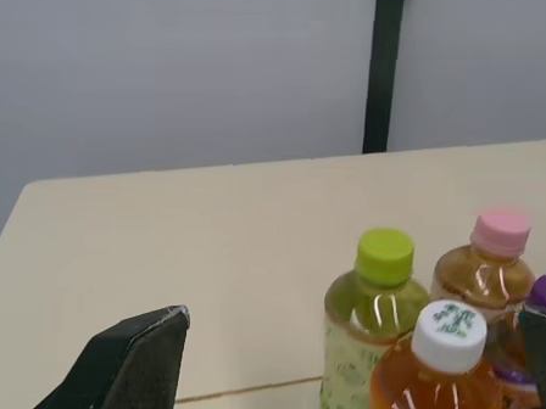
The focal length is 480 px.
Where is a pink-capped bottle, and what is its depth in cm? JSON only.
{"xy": [483, 273], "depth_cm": 27.6}
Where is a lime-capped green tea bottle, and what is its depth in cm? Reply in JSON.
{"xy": [374, 303], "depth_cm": 25.8}
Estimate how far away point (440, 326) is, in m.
0.201
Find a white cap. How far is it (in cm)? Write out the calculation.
Pixel: (450, 334)
Opposite edges: (415, 326), (482, 345)
Apparent size = sqrt((482 - 415)^2 + (345 - 326)^2) = 70 px
Physical size: about 2.8 cm
Depth = focal length * physical size / apparent size = 480 * 2.8 / 70 = 19.2 cm
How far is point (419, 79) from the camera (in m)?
0.789
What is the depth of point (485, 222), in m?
0.267
